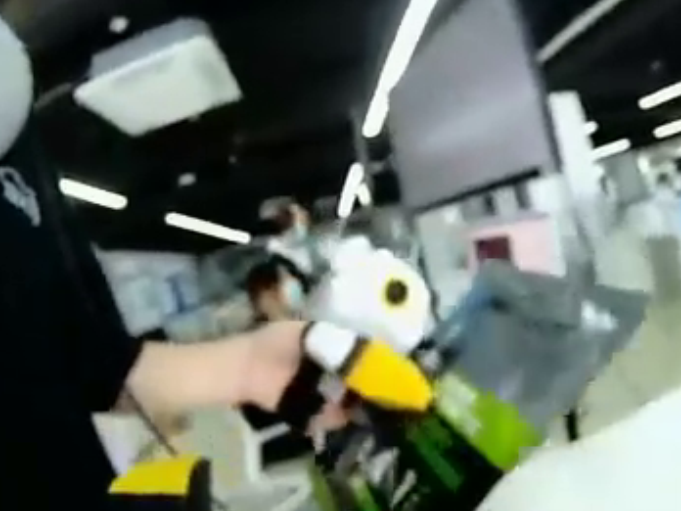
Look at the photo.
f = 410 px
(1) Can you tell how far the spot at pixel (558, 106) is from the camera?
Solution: About 4207 millimeters
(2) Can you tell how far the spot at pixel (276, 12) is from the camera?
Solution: About 2431 millimeters
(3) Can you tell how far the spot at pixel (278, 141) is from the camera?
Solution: About 4610 millimeters
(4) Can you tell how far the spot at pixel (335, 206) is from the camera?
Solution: About 5635 millimeters
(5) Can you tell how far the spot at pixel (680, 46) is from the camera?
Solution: About 2865 millimeters
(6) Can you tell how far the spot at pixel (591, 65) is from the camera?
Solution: About 3583 millimeters
